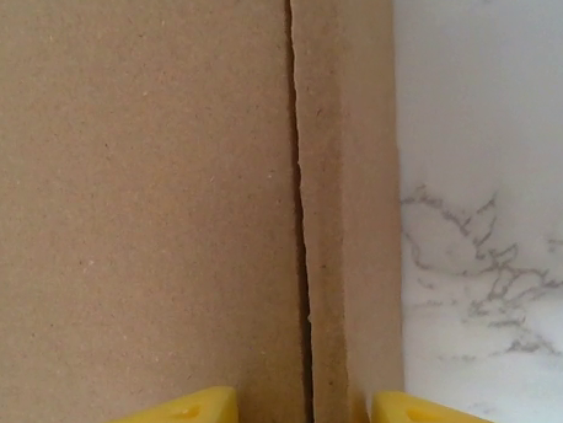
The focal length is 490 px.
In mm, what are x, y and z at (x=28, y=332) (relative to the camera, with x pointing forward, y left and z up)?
(121, 63, -30)

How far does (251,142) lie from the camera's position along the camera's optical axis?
0.090m

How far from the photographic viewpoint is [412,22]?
12.2 cm

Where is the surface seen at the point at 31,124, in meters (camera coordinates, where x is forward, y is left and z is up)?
(0.118, 0.060, 0.021)

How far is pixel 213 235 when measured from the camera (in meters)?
0.095

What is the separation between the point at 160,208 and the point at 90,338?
0.037 m

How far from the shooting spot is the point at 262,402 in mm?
92

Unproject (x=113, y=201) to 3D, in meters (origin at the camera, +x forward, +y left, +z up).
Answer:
(0.107, 0.037, 0.002)

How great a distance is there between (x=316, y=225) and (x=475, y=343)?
65mm

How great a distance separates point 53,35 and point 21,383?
86 millimetres

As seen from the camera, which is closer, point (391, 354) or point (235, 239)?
point (235, 239)

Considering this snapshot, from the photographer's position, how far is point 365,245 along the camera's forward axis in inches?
3.76

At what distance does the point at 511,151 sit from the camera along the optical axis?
0.114 meters

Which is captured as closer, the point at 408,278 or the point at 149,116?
the point at 149,116

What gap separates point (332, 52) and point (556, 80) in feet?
0.199

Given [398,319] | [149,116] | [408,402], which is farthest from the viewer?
[398,319]

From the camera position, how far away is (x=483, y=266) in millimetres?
118

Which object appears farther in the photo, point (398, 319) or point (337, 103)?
point (398, 319)

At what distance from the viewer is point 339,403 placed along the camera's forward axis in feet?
0.274

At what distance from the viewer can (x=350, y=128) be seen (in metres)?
0.088

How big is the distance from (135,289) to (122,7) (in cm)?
5.9

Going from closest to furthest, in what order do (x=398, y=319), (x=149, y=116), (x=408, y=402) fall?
1. (x=408, y=402)
2. (x=149, y=116)
3. (x=398, y=319)
